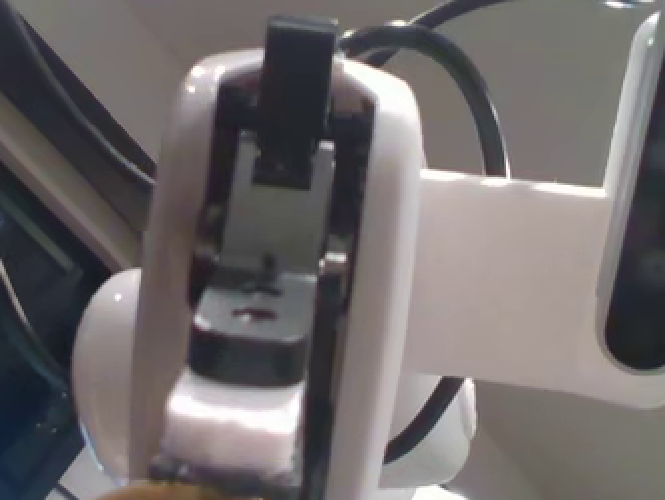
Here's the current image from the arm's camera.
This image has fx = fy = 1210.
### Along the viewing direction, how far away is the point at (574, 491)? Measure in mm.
3301

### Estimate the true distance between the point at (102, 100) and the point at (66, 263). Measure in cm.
63.6

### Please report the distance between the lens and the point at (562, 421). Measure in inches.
117.8

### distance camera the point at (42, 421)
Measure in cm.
299.0

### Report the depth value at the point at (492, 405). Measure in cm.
306.6

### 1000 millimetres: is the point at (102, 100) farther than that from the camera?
Yep.

